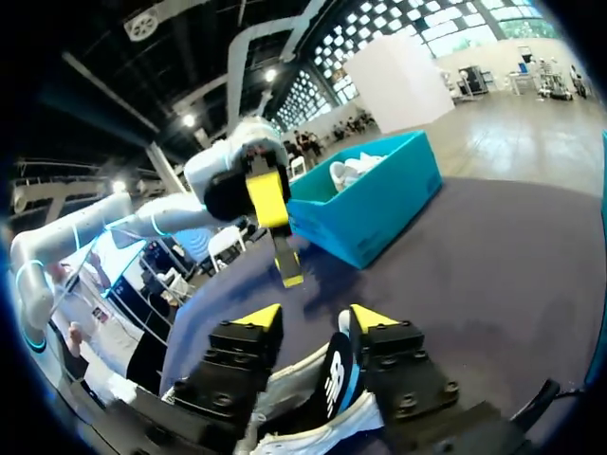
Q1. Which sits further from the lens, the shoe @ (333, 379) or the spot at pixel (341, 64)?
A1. The spot at pixel (341, 64)

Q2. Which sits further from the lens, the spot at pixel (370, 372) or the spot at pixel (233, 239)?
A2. The spot at pixel (233, 239)

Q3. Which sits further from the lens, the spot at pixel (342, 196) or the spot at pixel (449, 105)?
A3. The spot at pixel (449, 105)

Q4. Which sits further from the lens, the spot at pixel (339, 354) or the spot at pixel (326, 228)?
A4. The spot at pixel (326, 228)

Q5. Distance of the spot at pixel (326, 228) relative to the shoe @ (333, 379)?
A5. About 9.9 in

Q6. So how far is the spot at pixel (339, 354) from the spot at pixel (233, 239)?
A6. About 69.1 in

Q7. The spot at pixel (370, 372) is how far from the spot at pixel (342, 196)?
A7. About 9.9 in

